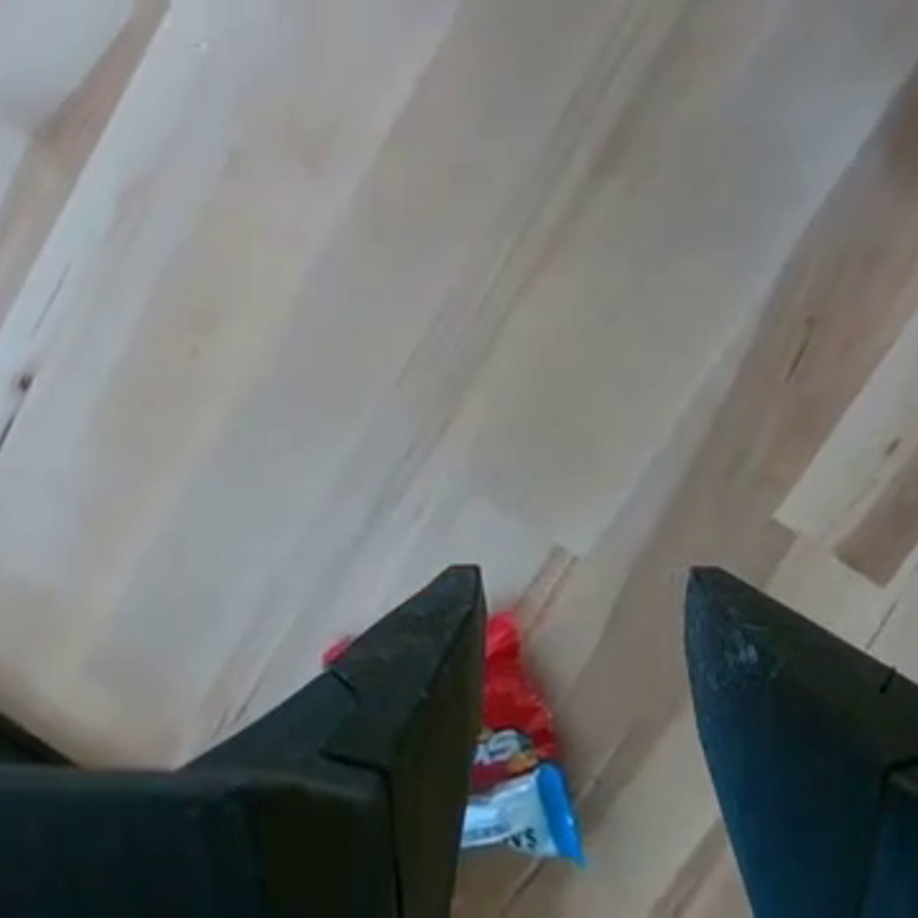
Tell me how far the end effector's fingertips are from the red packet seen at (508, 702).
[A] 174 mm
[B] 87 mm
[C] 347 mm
A
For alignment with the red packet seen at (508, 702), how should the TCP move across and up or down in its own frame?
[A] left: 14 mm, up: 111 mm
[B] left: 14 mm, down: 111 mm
B
